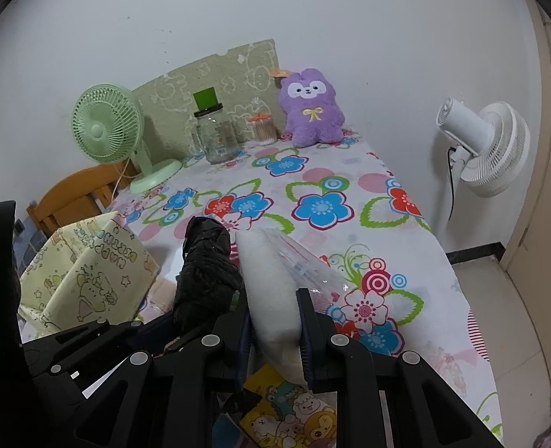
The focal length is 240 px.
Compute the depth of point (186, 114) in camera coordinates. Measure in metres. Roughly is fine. Point (186, 114) appears at a camera distance of 0.62 metres.
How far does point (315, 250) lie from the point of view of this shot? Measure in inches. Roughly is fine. The depth of point (315, 250) is 10 inches.
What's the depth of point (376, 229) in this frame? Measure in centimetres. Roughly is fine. The camera is separated from point (376, 229) by 25 centimetres.
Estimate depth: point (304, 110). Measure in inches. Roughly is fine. Measured from the camera, point (304, 110) is 19 inches away.
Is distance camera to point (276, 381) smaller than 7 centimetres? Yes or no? No.
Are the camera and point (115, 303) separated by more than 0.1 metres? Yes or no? Yes.
